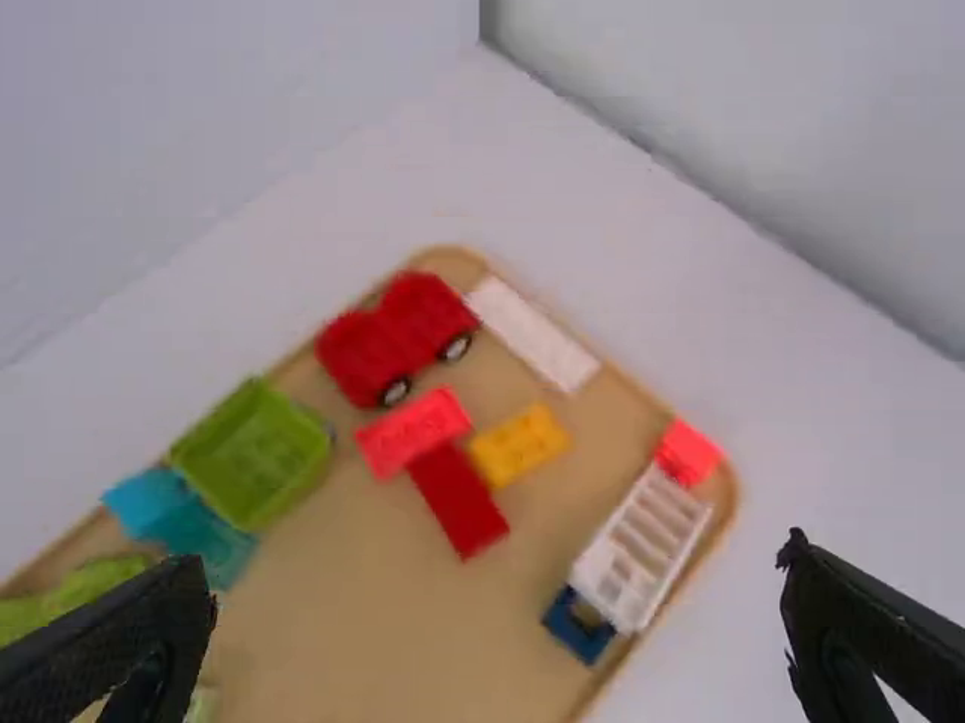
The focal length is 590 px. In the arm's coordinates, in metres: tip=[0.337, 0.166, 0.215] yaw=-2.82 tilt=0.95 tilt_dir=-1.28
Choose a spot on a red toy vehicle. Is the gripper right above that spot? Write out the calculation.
Red toy vehicle: pixel (395, 336)
Spot straight below the gripper: (480, 649)
Gap right in the image ≈ -0.055 m
Gap up in the image ≈ 0.177 m
Image right, in the arm's axes = (cos(yaw), sin(yaw)) = (cos(-2.82), sin(-2.82)) = (-0.949, -0.316)
Image up, in the arm's axes = (-sin(yaw), cos(yaw)) = (0.316, -0.949)
Move = gap right · image right + gap up · image up = -0.055 · (-0.949, -0.316) + 0.177 · (0.316, -0.949) = (0.108, -0.151) m
New position = tip + move = (0.337, 0.166) + (0.108, -0.151) = (0.445, 0.015) m
Distance to move = √(0.108² + (-0.151)²) = 0.186 m
Lined up (within 0.02 m)? 0.186 ≥ 0.02, so no
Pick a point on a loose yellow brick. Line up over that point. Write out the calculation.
Loose yellow brick: pixel (520, 443)
Spot straight below the gripper: (480, 649)
Gap right in the image ≈ 0.022 m
Gap up in the image ≈ 0.108 m
Image right, in the arm's axes = (cos(yaw), sin(yaw)) = (cos(-2.82), sin(-2.82)) = (-0.949, -0.316)
Image up, in the arm's axes = (-sin(yaw), cos(yaw)) = (0.316, -0.949)
Move = gap right · image right + gap up · image up = 0.022 · (-0.949, -0.316) + 0.108 · (0.316, -0.949) = (0.013, -0.109) m
New position = tip + move = (0.337, 0.166) + (0.013, -0.109) = (0.350, 0.057) m
Distance to move = √(0.013² + (-0.109)²) = 0.110 m
Lined up before the move (within 0.02 m)? 0.110 ≥ 0.02, so no
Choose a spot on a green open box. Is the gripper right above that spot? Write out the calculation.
Green open box: pixel (254, 454)
Spot straight below the gripper: (480, 649)
Gap right in the image ≈ -0.133 m
Gap up in the image ≈ 0.102 m
Image right, in the arm's axes = (cos(yaw), sin(yaw)) = (cos(-2.82), sin(-2.82)) = (-0.949, -0.316)
Image up, in the arm's axes = (-sin(yaw), cos(yaw)) = (0.316, -0.949)
Move = gap right · image right + gap up · image up = -0.133 · (-0.949, -0.316) + 0.102 · (0.316, -0.949) = (0.158, -0.055) m
New position = tip + move = (0.337, 0.166) + (0.158, -0.055) = (0.495, 0.111) m
Distance to move = √(0.158² + (-0.055)²) = 0.167 m
Lined up (within 0.02 m)? 0.167 ≥ 0.02, so no
